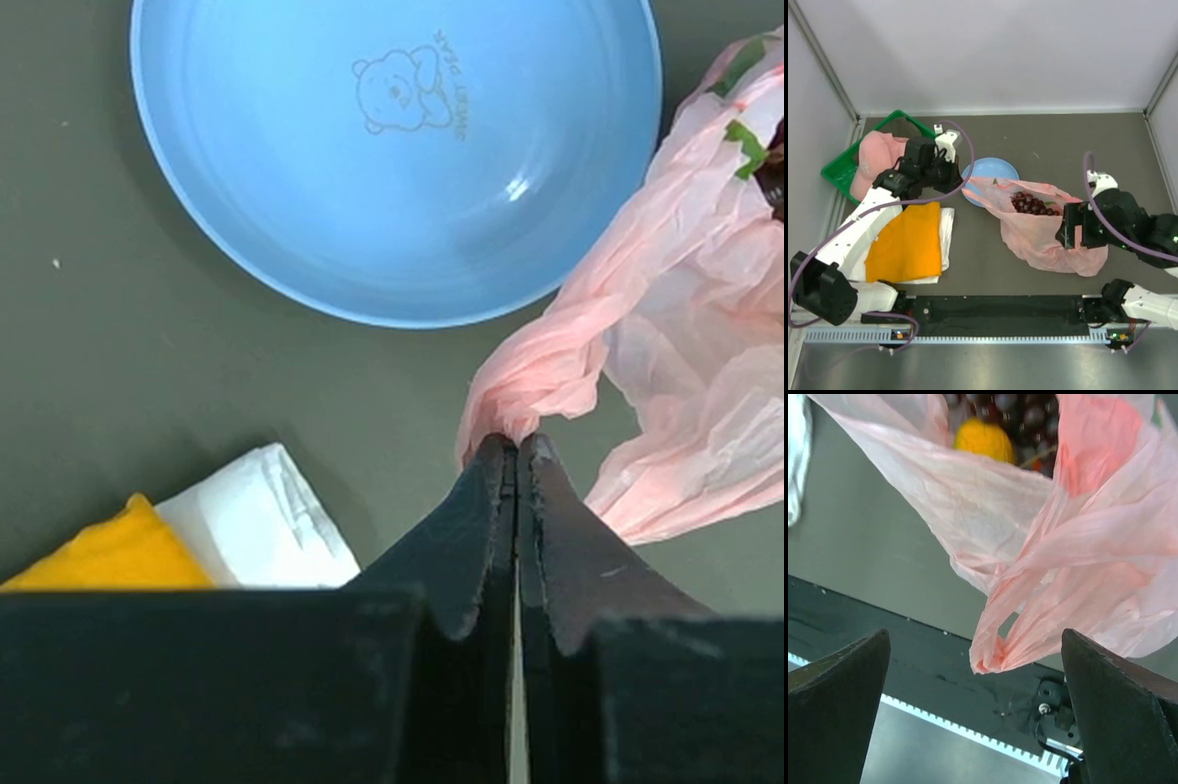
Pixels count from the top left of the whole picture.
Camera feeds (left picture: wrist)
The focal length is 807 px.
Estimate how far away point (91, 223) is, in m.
0.300
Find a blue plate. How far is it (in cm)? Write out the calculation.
Position in the image: (395, 82)
Edges: (136, 91), (659, 91)
Span in pixels = 659 − 136 = 523 px
True span ≈ 20.0 cm
Distance = focal length × true span ÷ span in pixels = 807 × 20.0 ÷ 523 = 30.9 cm
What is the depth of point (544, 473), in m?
0.125
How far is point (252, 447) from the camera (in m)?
0.314
